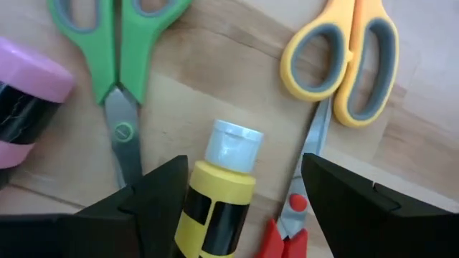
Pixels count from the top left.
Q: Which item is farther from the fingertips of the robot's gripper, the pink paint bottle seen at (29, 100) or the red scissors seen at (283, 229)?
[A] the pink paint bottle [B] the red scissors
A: [A]
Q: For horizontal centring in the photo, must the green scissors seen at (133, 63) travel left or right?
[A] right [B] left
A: [A]
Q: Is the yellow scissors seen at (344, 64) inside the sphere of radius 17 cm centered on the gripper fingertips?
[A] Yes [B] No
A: [A]
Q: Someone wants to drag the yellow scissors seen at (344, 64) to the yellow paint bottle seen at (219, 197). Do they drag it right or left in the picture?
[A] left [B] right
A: [A]
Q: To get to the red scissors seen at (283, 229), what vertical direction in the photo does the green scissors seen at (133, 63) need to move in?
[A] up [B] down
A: [B]
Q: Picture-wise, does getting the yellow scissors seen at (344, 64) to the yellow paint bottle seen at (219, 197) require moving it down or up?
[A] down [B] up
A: [A]
